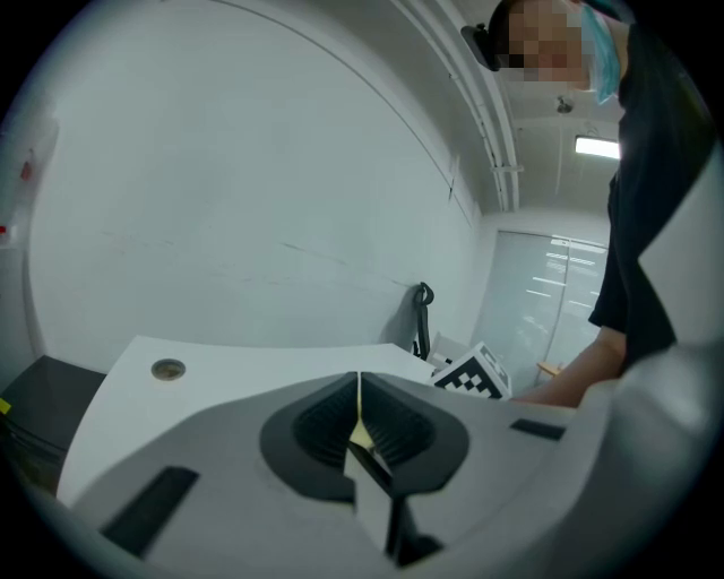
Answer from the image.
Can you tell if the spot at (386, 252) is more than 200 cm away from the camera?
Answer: no
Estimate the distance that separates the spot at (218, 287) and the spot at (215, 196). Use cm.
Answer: 31.1 cm
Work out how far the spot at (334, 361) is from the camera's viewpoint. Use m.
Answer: 0.464 m
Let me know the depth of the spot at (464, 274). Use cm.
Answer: 198.8 cm
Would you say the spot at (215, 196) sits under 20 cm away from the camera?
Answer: no
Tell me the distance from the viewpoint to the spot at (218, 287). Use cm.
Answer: 49.1 cm
